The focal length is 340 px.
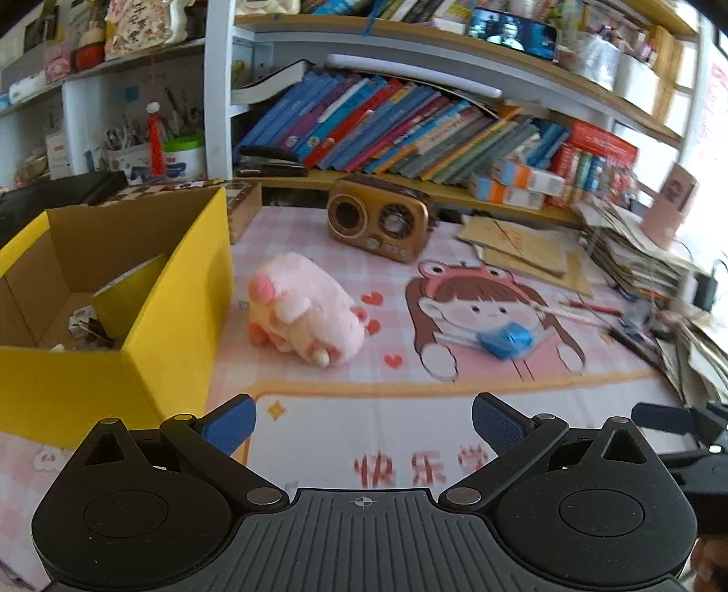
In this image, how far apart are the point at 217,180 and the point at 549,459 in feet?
1.921

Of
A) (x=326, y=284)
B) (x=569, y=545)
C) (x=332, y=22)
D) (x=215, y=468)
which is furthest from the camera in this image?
(x=332, y=22)

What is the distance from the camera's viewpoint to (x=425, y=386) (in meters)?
0.286

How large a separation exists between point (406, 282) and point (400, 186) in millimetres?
122

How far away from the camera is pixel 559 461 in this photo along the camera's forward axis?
7.9 centimetres

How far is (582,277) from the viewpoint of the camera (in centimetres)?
47.3

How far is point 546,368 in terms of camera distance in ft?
1.040

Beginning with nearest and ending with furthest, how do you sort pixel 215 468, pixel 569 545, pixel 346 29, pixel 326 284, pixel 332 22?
pixel 569 545
pixel 215 468
pixel 326 284
pixel 332 22
pixel 346 29

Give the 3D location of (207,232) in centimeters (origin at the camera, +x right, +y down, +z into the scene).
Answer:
(-12.7, -6.6, 24.8)

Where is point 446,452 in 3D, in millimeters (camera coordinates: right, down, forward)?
(60, 104, 236)

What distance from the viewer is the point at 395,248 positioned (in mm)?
426

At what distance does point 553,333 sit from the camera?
14.31 inches

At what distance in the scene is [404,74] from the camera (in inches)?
18.68

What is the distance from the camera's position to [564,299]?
0.425 metres

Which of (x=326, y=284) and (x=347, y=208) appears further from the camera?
(x=347, y=208)

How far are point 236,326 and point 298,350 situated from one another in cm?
8.2

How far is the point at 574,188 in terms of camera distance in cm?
66.3

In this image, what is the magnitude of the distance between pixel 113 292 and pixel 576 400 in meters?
0.443

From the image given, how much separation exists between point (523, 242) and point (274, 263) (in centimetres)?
44.2

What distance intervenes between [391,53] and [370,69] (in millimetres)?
112

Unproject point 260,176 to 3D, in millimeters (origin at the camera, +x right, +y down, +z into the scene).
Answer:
(-185, -245, 548)

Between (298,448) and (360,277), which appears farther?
(360,277)

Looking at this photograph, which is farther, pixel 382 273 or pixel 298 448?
pixel 382 273
